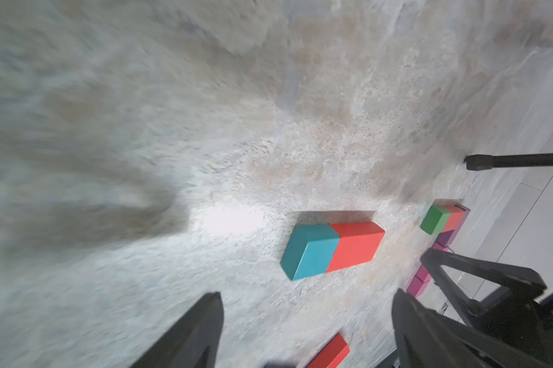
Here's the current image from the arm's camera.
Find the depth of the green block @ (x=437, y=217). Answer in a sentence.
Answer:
The distance from the camera to the green block @ (x=437, y=217) is 10.9in.
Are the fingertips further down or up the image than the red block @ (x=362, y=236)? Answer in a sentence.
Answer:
The fingertips are further down in the image.
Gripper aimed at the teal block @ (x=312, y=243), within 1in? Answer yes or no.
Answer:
Yes.
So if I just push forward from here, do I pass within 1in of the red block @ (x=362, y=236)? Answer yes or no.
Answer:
No.
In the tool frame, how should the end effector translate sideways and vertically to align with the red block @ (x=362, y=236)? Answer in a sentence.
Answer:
The in-plane displacement from the gripper axis to the red block @ (x=362, y=236) amounts to 1.5in to the right and 1.3in down.
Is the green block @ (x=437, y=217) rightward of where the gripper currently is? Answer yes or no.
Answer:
Yes.
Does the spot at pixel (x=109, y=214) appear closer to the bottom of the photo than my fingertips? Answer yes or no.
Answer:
No.
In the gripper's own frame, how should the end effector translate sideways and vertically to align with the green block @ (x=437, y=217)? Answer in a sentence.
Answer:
The sideways and vertical offset from the gripper's axis to the green block @ (x=437, y=217) is 5.9in to the right and 3.4in down.
